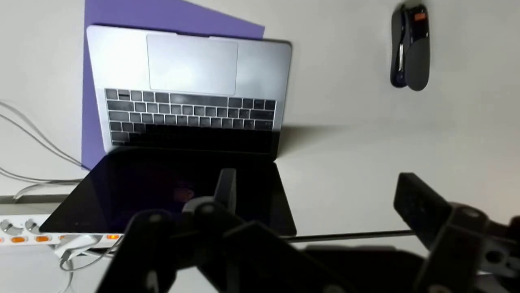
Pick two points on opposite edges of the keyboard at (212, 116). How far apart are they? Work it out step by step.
Physical span ≈ 27.7 cm
Edges: (108, 116), (274, 116)
Apparent span = 274 − 108 = 166 px
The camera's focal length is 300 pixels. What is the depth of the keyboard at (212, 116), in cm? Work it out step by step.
Depth = focal length × physical span / apparent span = 300 × 27.7 / 166 = 50.1 cm
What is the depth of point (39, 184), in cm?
54.8
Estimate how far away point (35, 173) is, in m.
0.54
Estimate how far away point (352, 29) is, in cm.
47.4
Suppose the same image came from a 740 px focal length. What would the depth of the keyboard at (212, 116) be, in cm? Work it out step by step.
Depth = focal length × physical span / apparent span = 740 × 27.7 / 166 = 123.5 cm
